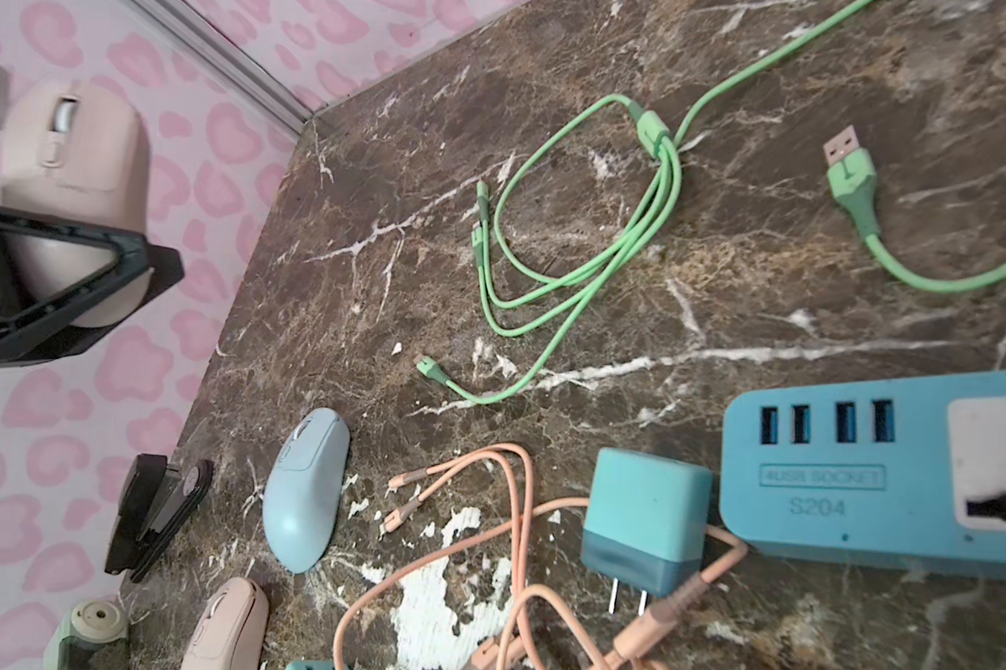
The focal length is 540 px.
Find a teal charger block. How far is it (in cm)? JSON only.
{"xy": [647, 514], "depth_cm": 20.2}
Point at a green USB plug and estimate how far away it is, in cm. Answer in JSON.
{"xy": [854, 180], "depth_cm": 21.1}
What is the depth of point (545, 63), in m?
0.391
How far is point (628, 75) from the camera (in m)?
0.328
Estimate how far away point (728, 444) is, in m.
0.190
